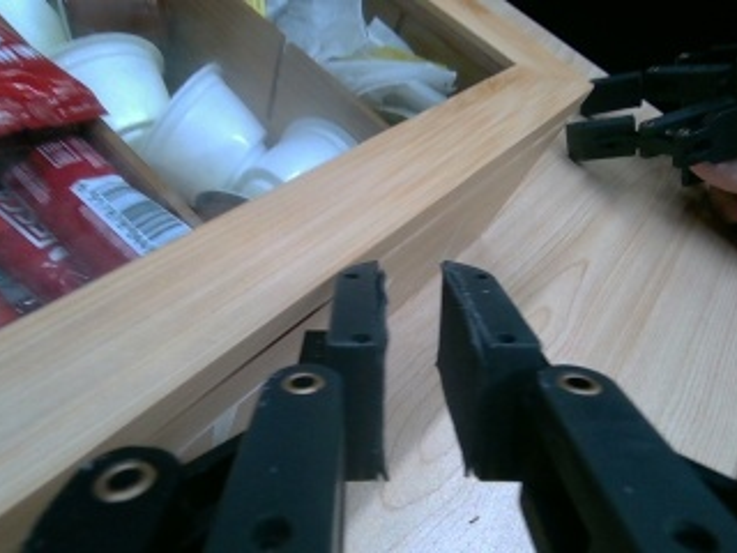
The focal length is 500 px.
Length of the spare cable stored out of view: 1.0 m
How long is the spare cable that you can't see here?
The spare cable is 1.0 m long.
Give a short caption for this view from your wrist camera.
Gripper beside a compartment box of small supplies
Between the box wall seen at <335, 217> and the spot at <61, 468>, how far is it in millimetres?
Approximately 66 mm.
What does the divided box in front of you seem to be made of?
The box seems to be made of light-coloured wood.
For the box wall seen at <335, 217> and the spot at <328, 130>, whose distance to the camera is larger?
The spot at <328, 130>.
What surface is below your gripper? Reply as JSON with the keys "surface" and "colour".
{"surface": "wood-grain tabletop", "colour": "light tan"}
